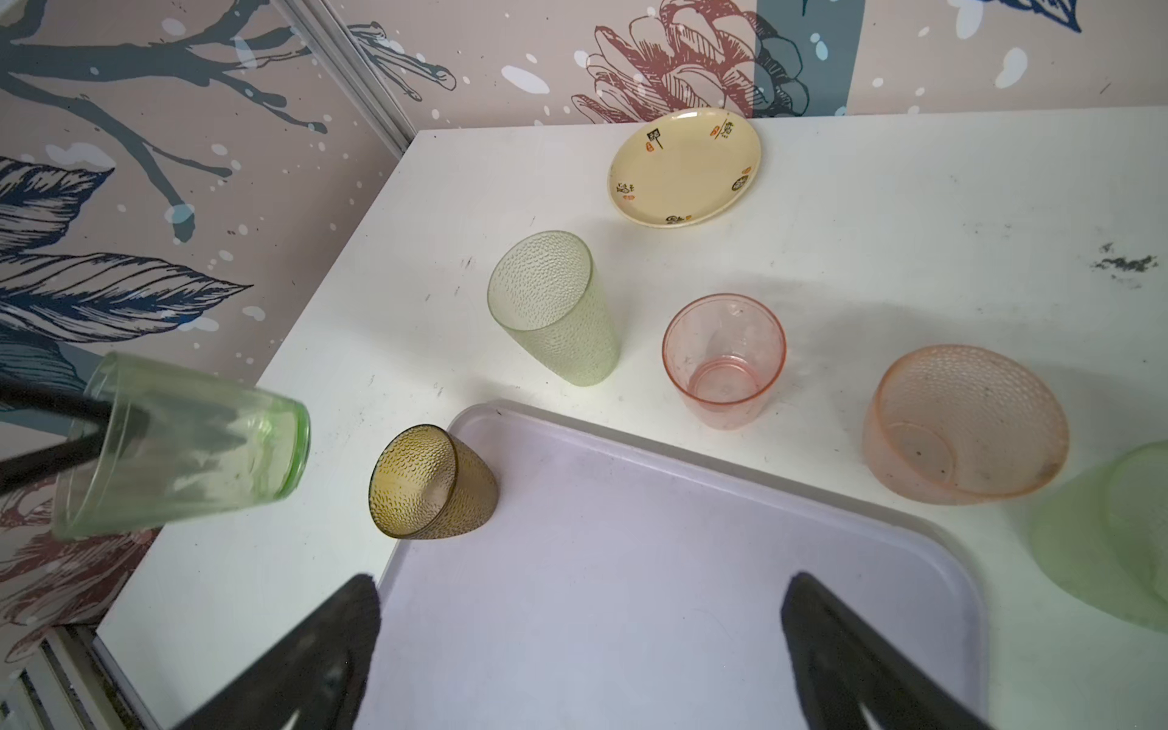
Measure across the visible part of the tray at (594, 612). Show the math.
Physical span ≈ 39.8 cm
Edge pixels: (388, 566), (960, 566)
Apparent span = 960 − 388 = 572 px
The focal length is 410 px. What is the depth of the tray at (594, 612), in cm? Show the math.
Distance from the camera = focal length × physical span ÷ apparent span = 410 × 39.8 ÷ 572 = 28.5 cm
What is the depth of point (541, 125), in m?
0.57
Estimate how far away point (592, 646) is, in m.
0.28
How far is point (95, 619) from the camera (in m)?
0.49
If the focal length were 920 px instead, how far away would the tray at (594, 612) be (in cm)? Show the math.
Distance from the camera = focal length × physical span ÷ apparent span = 920 × 39.8 ÷ 572 = 64.0 cm
